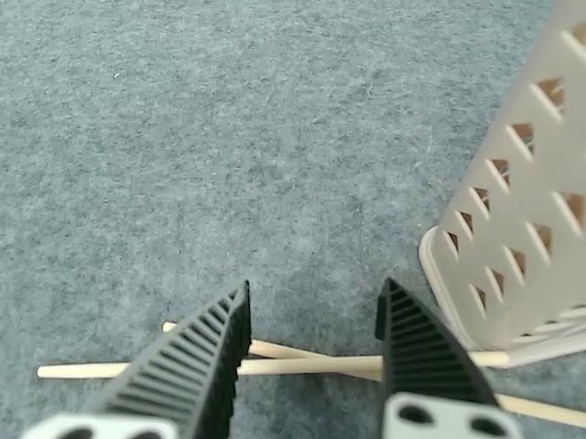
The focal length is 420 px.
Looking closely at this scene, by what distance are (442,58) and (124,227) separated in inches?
7.98

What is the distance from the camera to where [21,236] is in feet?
0.622

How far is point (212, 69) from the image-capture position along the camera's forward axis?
236 mm

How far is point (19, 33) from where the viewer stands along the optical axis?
9.37 inches

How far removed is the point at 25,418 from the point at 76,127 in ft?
0.445

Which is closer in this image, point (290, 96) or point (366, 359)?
point (366, 359)

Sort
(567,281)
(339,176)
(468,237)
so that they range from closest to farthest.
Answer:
1. (567,281)
2. (468,237)
3. (339,176)

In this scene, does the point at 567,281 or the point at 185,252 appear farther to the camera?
the point at 185,252

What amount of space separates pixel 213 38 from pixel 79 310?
16.6cm

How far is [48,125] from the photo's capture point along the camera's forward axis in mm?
214

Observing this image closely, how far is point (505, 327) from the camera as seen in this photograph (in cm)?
14.4

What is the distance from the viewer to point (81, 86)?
0.226 m

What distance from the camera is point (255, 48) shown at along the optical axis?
0.244 meters

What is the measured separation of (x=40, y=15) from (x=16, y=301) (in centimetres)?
17.0

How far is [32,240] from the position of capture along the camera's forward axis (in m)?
0.189

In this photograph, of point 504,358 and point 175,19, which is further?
point 175,19

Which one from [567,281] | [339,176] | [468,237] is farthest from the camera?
[339,176]

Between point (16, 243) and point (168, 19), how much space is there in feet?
0.500

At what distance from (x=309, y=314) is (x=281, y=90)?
125 mm

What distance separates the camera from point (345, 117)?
0.227m

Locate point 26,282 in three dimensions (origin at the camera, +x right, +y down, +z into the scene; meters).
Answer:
(-0.113, 0.029, 0.182)

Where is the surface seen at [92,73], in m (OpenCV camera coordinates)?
(-0.105, -0.078, 0.229)

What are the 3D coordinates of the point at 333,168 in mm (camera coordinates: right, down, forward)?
(25, -24, 213)
